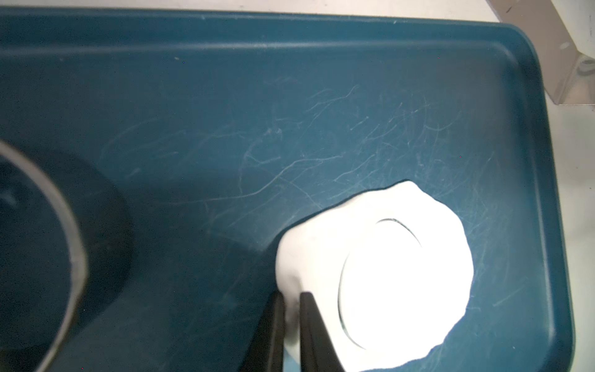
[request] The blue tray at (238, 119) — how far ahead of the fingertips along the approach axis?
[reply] 1.5 in
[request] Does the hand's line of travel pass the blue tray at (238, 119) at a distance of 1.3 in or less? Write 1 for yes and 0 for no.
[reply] 0
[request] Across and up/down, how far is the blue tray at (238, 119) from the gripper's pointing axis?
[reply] left: 1.0 in, then up: 2.7 in
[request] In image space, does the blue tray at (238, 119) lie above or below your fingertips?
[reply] above
